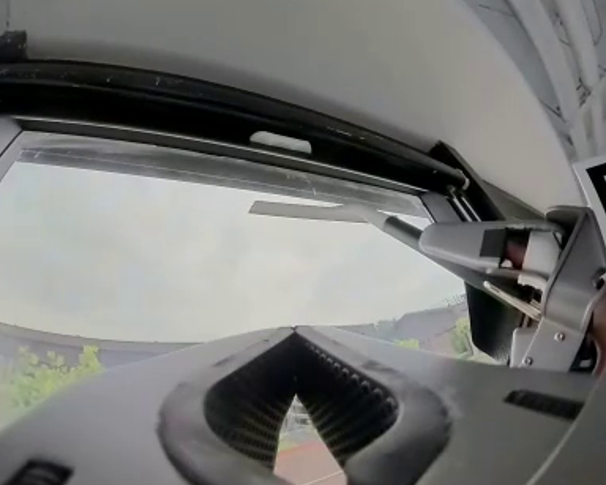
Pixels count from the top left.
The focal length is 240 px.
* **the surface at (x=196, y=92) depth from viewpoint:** 8.4 inches
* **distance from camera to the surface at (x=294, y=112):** 10.7 inches
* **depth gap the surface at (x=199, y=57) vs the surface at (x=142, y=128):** 2.5 inches
